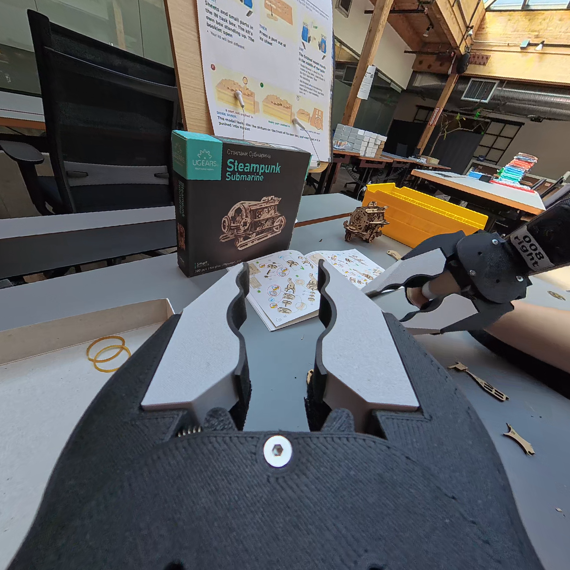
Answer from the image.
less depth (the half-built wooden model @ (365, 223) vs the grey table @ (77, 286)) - The grey table.
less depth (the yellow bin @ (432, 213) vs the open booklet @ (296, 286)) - The open booklet.
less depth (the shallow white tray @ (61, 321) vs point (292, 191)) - The shallow white tray @ (61, 321).
